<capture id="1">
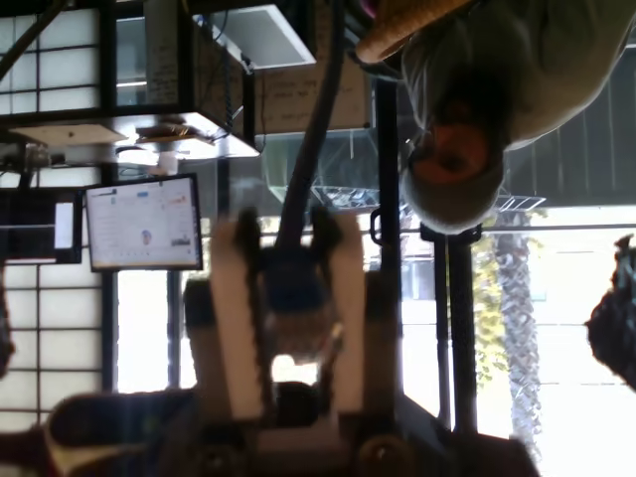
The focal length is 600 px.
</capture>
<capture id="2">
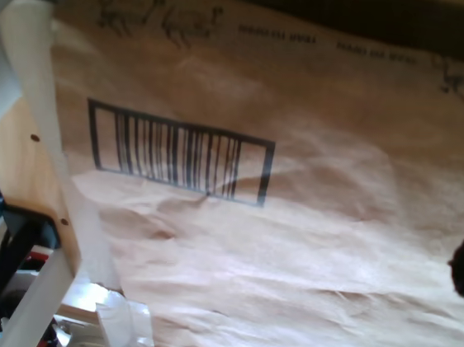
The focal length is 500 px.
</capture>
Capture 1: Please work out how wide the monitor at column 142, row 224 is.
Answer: The real-world width of the monitor at column 142, row 224 is close to 0.31 metres.
